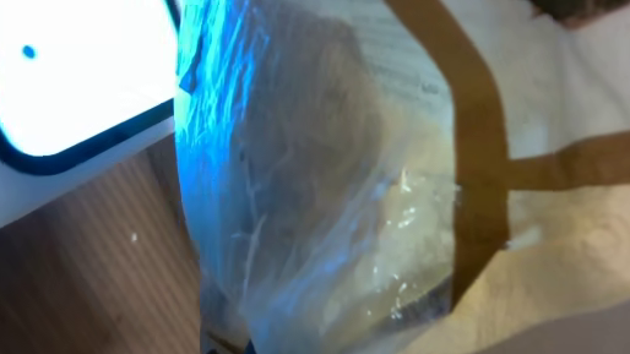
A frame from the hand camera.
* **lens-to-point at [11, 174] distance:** 12.0 centimeters.
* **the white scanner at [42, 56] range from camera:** 12.5 centimeters.
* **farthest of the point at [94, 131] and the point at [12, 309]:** The point at [12, 309].
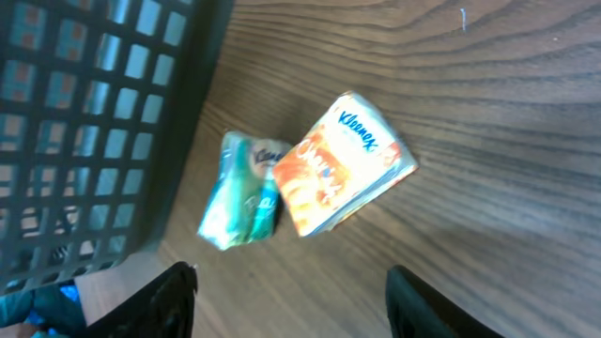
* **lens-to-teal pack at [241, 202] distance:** 19.3 centimeters.
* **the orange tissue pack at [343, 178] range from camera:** 16.4 centimeters.
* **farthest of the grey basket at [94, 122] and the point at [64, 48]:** The grey basket at [94, 122].
